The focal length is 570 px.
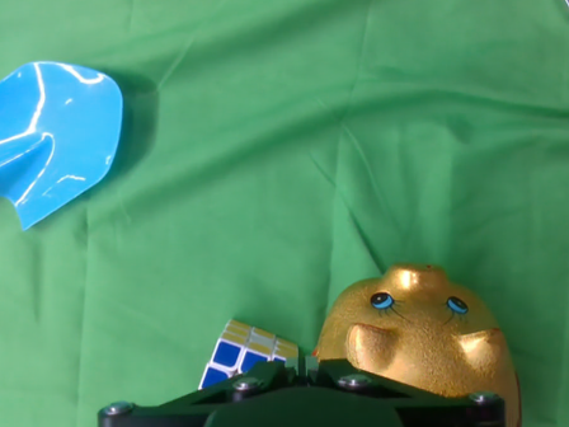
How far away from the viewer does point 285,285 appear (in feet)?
1.389

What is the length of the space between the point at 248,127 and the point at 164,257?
113 millimetres

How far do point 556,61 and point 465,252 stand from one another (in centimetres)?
15.5

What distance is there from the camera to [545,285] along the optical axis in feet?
1.361

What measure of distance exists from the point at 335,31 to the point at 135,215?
20.0cm

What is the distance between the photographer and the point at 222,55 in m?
0.424

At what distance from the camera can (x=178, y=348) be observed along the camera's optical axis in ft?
1.401

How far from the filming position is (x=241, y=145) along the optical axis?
424 mm

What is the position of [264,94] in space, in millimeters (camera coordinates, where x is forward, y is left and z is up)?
(423, 14, 87)

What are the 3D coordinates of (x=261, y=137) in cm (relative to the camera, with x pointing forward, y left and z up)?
(42.3, 1.7, 5.6)

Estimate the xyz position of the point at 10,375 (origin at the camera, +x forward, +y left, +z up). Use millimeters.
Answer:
(432, 199, -118)

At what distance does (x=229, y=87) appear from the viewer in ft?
1.391

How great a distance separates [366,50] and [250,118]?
0.099m

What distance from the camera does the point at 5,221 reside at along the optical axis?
432 mm

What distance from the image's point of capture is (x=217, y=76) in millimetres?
424

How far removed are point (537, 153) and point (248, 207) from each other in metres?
0.217

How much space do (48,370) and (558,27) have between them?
1.475ft

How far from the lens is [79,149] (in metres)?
0.416
